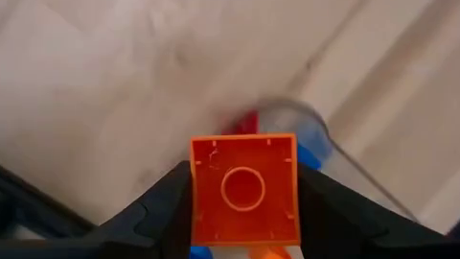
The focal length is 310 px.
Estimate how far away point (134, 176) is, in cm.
25.0
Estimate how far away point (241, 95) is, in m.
0.245
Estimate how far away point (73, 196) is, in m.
0.247
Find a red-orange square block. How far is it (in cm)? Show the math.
Location: (242, 164)
Edge pixels: (244, 135), (245, 245)
Size in pixels = sqrt((245 - 244)^2 + (245 - 135)^2) = 110 px
Actual size ≈ 3.2 cm
Depth = focal length * actual size / size in pixels = 310 * 3.2 / 110 = 9.0 cm
